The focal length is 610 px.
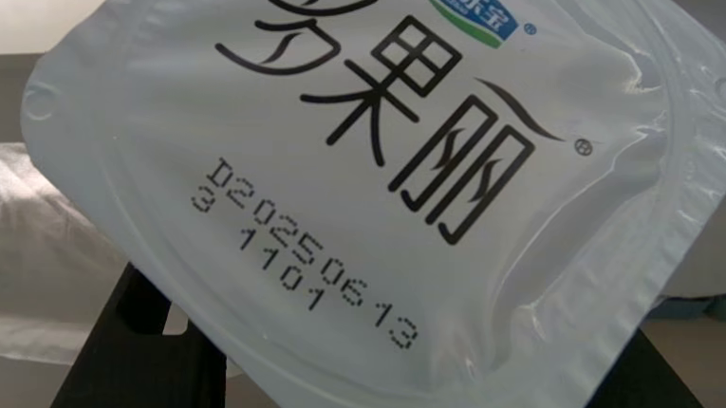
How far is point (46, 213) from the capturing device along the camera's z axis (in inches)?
31.36

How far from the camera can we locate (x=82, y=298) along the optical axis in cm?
83.8

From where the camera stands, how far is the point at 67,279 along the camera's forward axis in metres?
0.830

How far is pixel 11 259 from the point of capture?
0.832 metres
